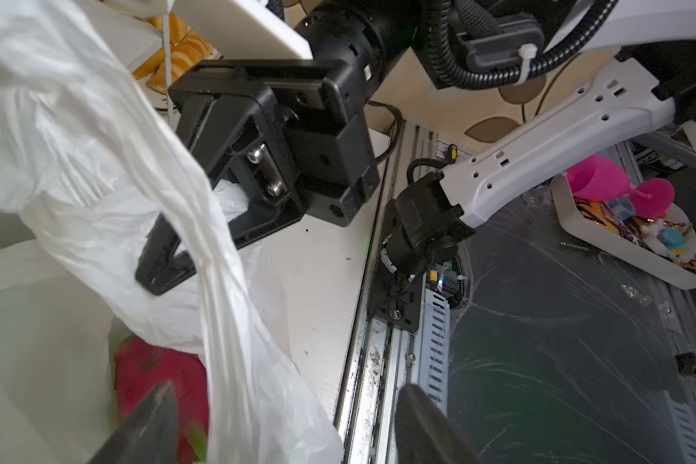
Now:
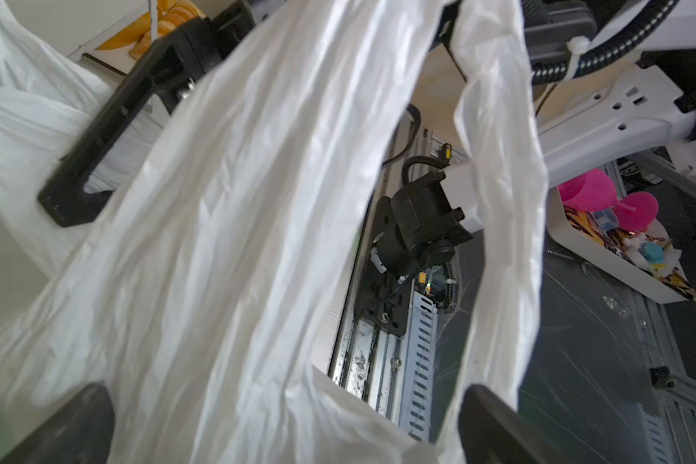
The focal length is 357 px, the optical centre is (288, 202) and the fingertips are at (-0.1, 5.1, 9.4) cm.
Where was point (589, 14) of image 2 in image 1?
[536, 24]
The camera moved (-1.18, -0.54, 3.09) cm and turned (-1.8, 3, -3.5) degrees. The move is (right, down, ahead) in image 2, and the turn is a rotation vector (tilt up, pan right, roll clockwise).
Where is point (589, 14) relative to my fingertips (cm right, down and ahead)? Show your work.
Same point in image 1: (536, 24)
Lens distortion: small
With the camera's turn undone = (536, 24) rotated by (1.8, -3, 3.5) degrees = (523, 31)
Shift in x = 523 − 589 = -66 px
Pixels from centre = 523 − 288 = 235 px
Depth = (focal length × move right − pixels from centre × move ahead) / shift = (357 × (-1.18) − 235 × 3.09) / (-66) = (-421.26 − 726.15) / (-66) = -1147.41 / (-66) = 17.4 cm
Right of the camera ≈ 14.7 cm
Down from the camera ≈ -8.6 cm
Offset = (right, down, depth) − fingertips = (14.7, -8.6, 17.4) − (-0.1, 5.1, 9.4) = (14.8, -13.7, 8.0) cm
Between the fingers? no
